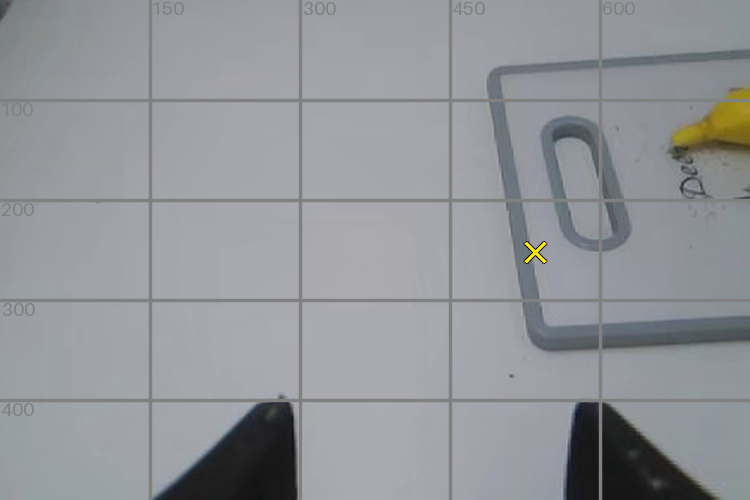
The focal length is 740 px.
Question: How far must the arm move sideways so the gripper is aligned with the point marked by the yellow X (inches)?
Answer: Right 2.5 inches.

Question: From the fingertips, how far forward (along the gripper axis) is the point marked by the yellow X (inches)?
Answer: 11.6 inches.

